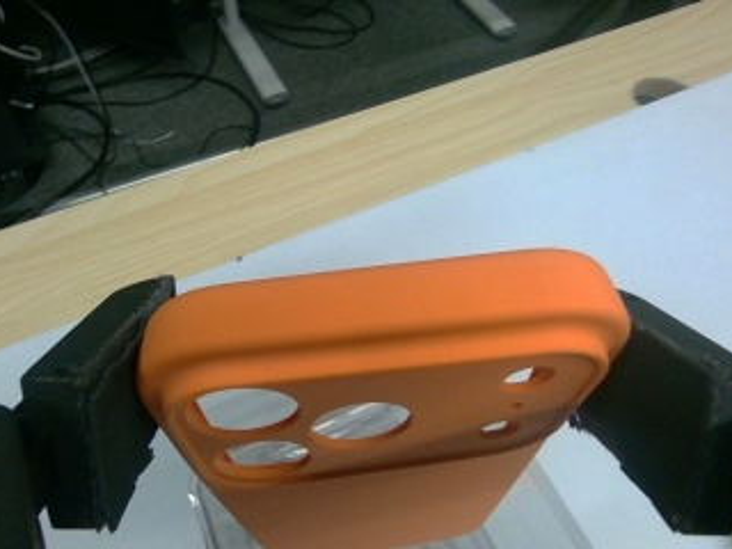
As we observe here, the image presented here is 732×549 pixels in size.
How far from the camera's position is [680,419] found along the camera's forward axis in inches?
2.92

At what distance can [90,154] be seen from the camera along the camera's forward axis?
1190mm

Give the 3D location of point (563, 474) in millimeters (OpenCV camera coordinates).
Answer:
(87, 88, 226)

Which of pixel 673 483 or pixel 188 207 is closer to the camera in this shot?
pixel 673 483

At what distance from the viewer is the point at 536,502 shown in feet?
0.721

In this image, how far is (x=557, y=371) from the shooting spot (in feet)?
0.249

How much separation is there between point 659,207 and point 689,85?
6.38 inches

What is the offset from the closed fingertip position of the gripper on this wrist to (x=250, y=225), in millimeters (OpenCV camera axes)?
(-75, -38, 199)

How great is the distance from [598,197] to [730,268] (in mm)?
78

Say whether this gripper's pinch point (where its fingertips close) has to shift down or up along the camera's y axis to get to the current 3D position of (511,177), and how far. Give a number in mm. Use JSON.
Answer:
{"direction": "up", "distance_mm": 67}

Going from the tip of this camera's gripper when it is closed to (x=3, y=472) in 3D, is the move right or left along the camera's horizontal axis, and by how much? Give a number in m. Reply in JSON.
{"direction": "left", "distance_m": 0.041}

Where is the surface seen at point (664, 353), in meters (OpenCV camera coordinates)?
(0.043, 0.012, 0.076)

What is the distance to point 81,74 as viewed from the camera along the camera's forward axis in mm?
1312

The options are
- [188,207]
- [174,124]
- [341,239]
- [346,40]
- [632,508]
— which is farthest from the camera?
[346,40]

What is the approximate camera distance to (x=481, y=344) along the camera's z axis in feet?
0.228

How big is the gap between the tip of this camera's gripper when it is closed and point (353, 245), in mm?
172

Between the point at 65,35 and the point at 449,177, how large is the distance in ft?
4.365

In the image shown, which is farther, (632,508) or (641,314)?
(632,508)

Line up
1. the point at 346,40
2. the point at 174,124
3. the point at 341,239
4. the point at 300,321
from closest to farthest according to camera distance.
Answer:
the point at 300,321 → the point at 341,239 → the point at 174,124 → the point at 346,40

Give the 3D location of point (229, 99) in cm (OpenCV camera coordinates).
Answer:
(-37.2, -47.8, 132.0)

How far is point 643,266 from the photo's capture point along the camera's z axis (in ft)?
0.941

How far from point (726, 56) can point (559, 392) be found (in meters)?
0.476

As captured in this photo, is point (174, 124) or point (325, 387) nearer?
point (325, 387)

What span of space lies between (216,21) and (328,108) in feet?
1.698

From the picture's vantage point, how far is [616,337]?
76 millimetres

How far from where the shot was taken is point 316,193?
328mm

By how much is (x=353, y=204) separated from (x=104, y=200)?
0.540 ft
